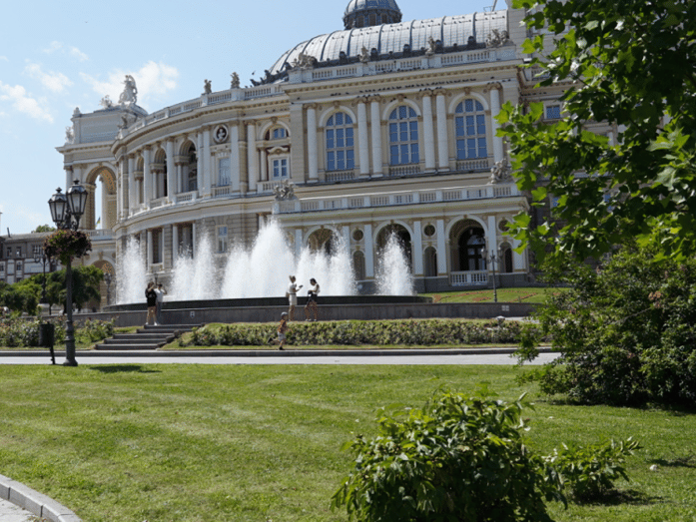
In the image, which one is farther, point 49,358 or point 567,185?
point 49,358

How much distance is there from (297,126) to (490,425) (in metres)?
59.0

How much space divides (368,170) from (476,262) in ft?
34.7

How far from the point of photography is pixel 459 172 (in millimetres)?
59752

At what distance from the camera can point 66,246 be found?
2067 cm

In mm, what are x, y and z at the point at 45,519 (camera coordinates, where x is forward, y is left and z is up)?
(7547, 2689, -2298)

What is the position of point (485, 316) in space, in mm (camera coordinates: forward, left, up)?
(29332, -4545, -1839)

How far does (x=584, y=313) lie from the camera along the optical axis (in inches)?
541

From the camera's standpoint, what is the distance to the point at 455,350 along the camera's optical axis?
2294 centimetres

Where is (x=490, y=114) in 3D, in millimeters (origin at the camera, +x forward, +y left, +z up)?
(59481, -9703, 10081)

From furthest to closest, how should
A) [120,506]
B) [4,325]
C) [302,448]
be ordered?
[4,325], [302,448], [120,506]

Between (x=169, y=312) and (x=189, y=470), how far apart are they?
23752mm

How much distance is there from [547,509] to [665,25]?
3.85 meters

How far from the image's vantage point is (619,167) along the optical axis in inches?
320

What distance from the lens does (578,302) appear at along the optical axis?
1403 centimetres

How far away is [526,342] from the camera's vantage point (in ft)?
45.5

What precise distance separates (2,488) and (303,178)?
55.4m

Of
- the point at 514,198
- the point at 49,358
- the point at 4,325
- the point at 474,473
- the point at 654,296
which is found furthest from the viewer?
the point at 514,198

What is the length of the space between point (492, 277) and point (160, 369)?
26752 millimetres

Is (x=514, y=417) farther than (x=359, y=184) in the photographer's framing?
No

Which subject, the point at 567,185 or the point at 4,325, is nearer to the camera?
the point at 567,185

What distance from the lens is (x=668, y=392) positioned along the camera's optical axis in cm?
1300

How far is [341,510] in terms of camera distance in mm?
7340
